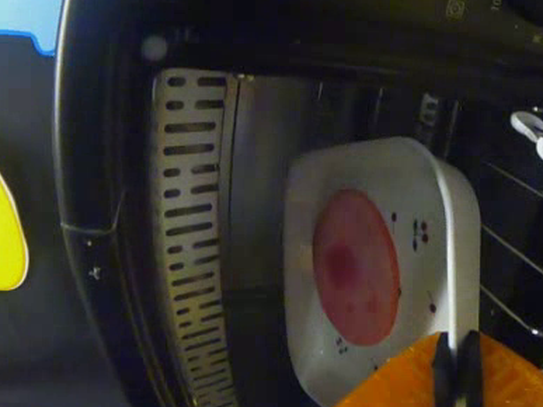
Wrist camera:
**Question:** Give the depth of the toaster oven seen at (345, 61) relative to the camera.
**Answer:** Roughly 0.096 m.

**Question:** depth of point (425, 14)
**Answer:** Roughly 0.090 m from the viewpoint.

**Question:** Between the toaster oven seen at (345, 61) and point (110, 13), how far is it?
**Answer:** Close to 0.057 m.

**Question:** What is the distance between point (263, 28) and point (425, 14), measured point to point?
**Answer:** About 0.038 m apart.

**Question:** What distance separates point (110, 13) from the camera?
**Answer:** Close to 0.088 m.

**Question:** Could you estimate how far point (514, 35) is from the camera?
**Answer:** It's roughly 0.095 m from the lens.

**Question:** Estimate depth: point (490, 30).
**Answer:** Depth: 0.094 m.

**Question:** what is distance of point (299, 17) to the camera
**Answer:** Roughly 0.090 m from the viewpoint.

